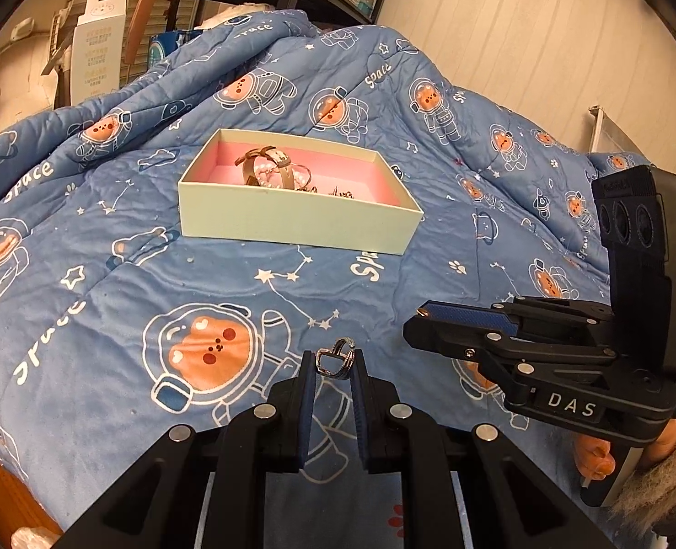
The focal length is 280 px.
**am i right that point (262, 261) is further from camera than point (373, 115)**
no

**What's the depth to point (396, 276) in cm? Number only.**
23.4

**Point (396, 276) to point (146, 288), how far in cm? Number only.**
19.3

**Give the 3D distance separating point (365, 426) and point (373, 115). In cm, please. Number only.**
46.8

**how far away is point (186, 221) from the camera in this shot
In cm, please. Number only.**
19.5

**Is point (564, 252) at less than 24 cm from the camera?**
no

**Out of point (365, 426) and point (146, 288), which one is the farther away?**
point (146, 288)

